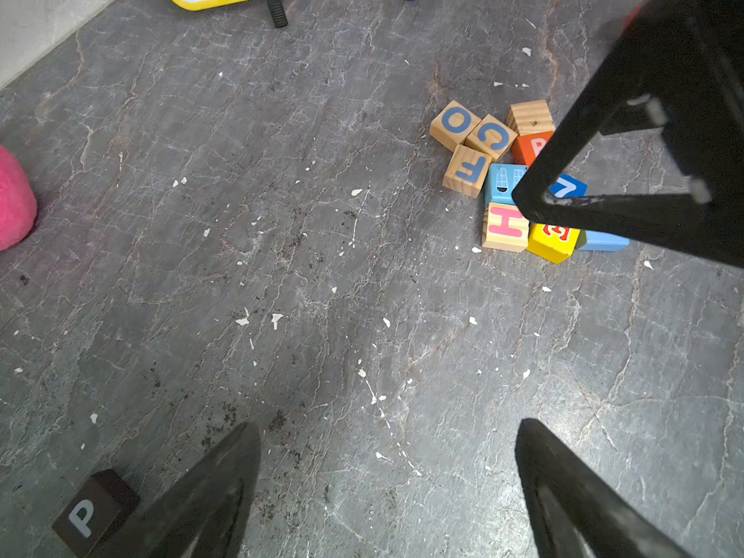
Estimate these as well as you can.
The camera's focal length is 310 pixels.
[request] To centre the cube at (489,138) in view, should the wrist camera pan left or right?
[reply] right
[request] If you counted objects on each side of the photo's vertical midline, which side's count, right or left, would include the orange block at (526,148)?
[reply] right
